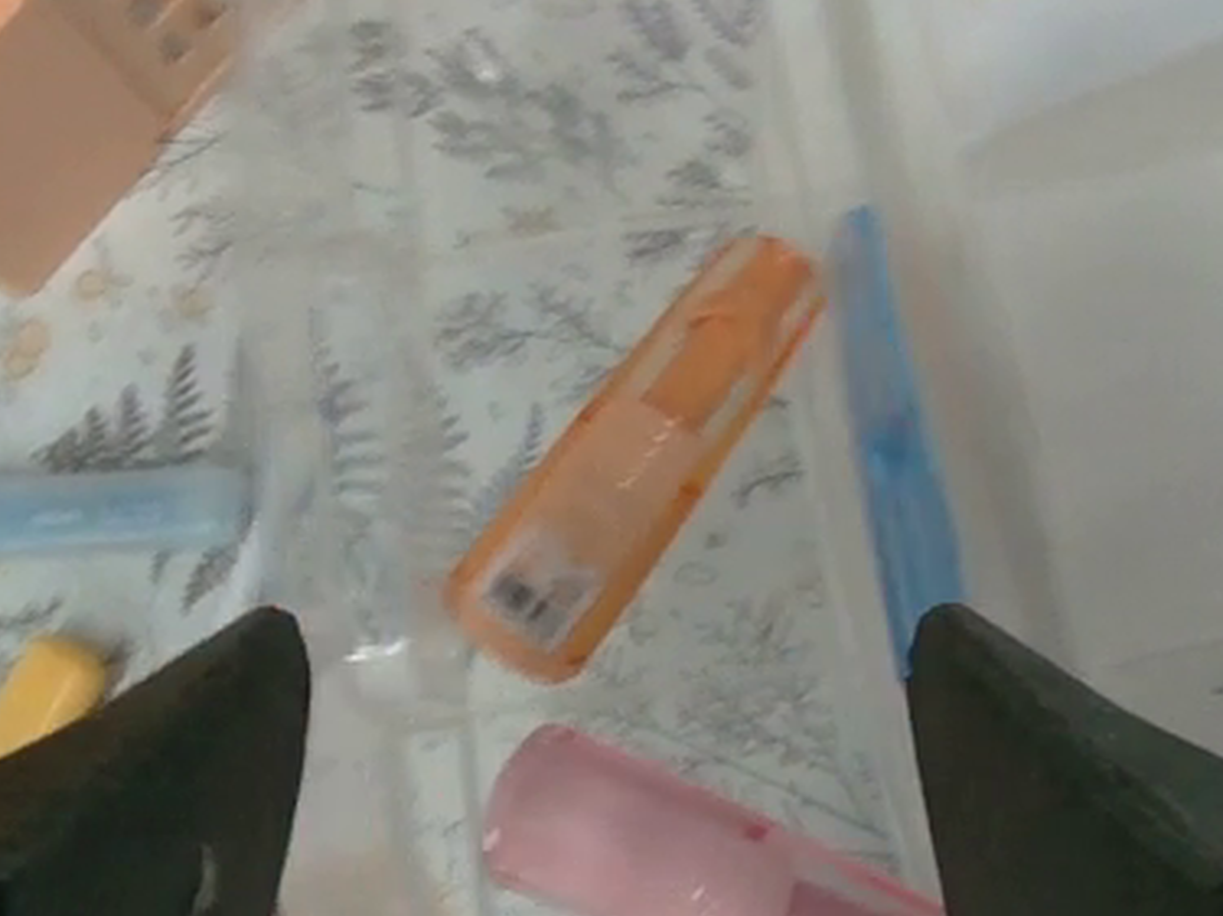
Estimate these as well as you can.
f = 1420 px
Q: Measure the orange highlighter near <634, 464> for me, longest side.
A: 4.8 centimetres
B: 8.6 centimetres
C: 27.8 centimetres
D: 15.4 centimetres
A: B
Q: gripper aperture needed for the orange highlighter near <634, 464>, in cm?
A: 2.4 centimetres
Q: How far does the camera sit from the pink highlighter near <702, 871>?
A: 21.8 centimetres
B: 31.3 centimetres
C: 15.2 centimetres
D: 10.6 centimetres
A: A
